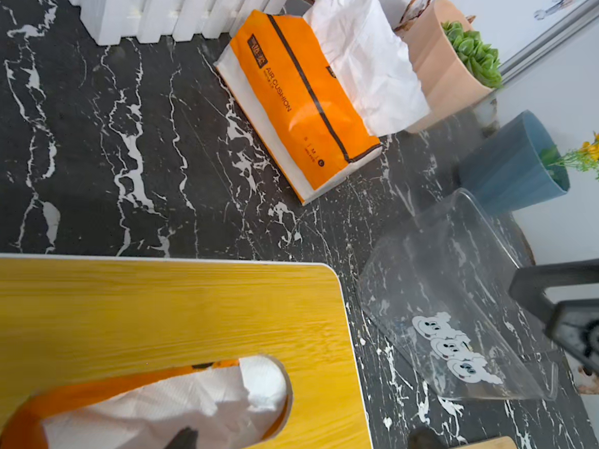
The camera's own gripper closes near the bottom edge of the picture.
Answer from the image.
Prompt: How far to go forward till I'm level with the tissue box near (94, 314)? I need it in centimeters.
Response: 4.8cm.

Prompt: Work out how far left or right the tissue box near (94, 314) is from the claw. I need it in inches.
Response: Left: 3.3in.

